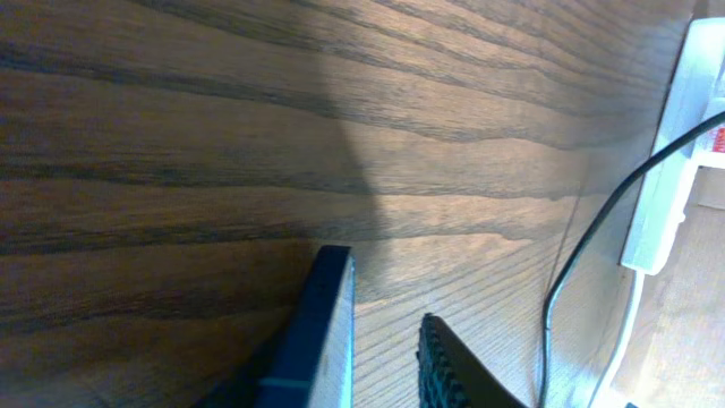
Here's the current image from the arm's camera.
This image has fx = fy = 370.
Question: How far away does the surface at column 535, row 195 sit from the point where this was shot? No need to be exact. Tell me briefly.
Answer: Maybe 17 cm.

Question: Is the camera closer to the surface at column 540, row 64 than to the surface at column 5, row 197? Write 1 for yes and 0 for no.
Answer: 0

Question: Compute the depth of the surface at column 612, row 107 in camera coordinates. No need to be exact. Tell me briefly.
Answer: Roughly 22 cm.

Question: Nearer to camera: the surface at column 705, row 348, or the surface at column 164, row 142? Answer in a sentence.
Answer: The surface at column 164, row 142 is closer to the camera.

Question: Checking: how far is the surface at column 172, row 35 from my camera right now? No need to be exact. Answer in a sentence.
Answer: The camera is 6 cm from the surface at column 172, row 35.

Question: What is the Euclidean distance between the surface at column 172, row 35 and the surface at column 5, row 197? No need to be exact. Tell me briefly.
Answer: 3 cm

